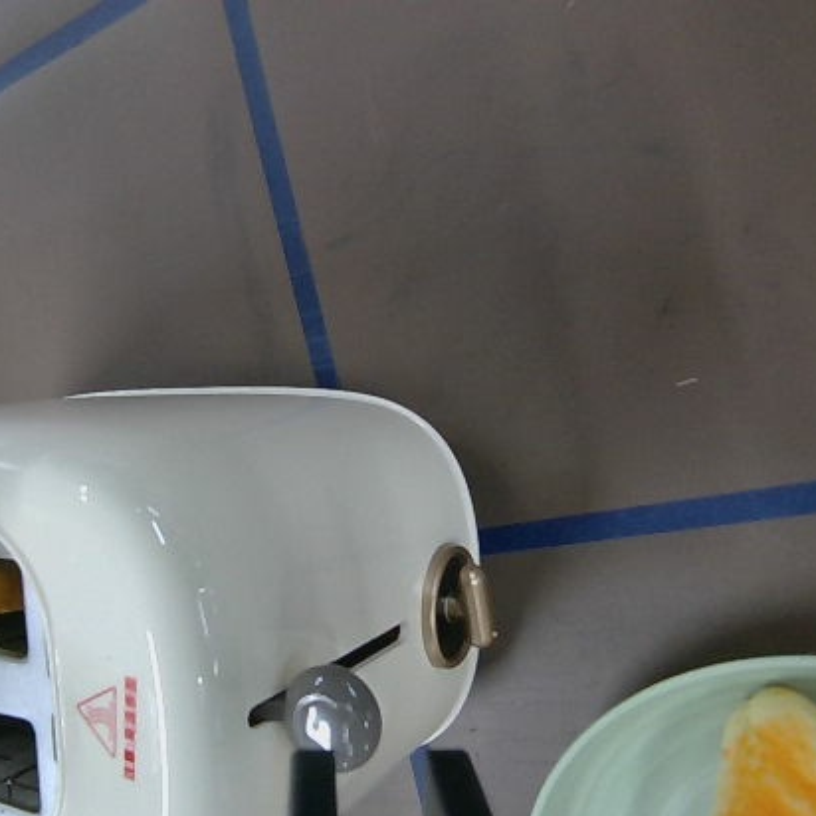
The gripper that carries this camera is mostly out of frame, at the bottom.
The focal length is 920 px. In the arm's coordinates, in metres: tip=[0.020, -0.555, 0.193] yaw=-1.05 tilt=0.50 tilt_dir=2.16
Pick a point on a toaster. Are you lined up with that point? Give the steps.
Toaster: at (228, 553)
Going straight down, the gripper lands at: (597, 573)
Gap right in the picture ≈ -0.050 m
Gap up in the picture ≈ 0.033 m
Picture right, in the arm's axes = (cos(yaw), sin(yaw)) = (cos(-1.05), sin(-1.05)) = (0.498, -0.867)
Picture up, in the arm's axes = (-sin(yaw), cos(yaw)) = (0.867, 0.498)
Move = gap right × picture right + gap up × picture up = -0.050 × (0.498, -0.867) + 0.033 × (0.867, 0.498) = (0.004, 0.060) m
Target = tip + move = (0.020, -0.555) + (0.004, 0.060) = (0.024, -0.495) m
Distance to move = √(0.004² + 0.060²) = 0.060 m
Lined up (within 0.02 m)? 0.060 ≥ 0.02, so no
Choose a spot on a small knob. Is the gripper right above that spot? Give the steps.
Small knob: at (333, 708)
Going straight down, the gripper lands at: (597, 573)
Gap right in the picture ≈ -0.026 m
Gap up in the picture ≈ 0.000 m
Picture right, in the arm's axes = (cos(yaw), sin(yaw)) = (cos(-1.05), sin(-1.05)) = (0.498, -0.867)
Picture up, in the arm's axes = (-sin(yaw), cos(yaw)) = (0.867, 0.498)
Move = gap right × picture right + gap up × picture up = -0.026 × (0.498, -0.867) + 0.000 × (0.867, 0.498) = (-0.013, 0.023) m
Target = tip + move = (0.020, -0.555) + (-0.013, 0.023) = (0.007, -0.532) m
Distance to move = √((-0.013)² + 0.023²) = 0.026 m
Lined up (within 0.02 m)? 0.026 ≥ 0.02, so no
